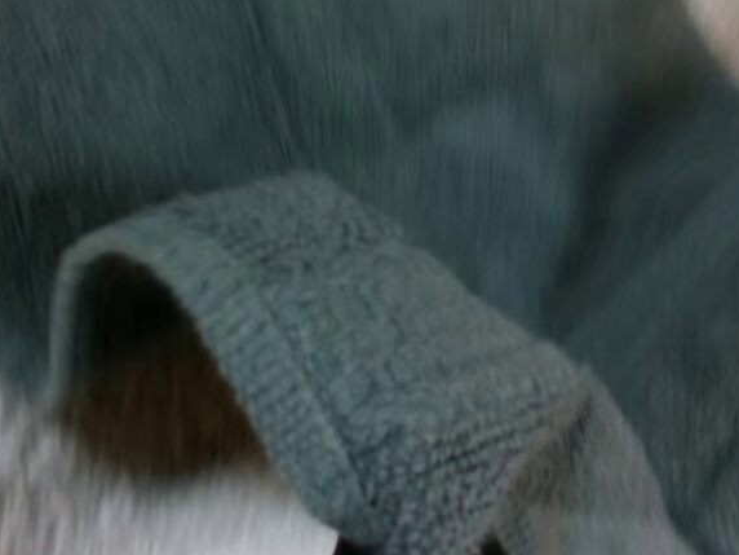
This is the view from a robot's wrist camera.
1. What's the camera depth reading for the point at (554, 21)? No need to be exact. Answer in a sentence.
The range from the camera to the point at (554, 21) is 0.17 meters.
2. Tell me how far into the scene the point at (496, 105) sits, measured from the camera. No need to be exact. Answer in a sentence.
The camera is separated from the point at (496, 105) by 0.16 meters.
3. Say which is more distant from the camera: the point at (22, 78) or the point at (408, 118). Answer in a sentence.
In this photo, of the point at (22, 78) and the point at (408, 118), the more distant one is the point at (408, 118).
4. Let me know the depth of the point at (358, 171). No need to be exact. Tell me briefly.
The depth of the point at (358, 171) is 0.14 meters.
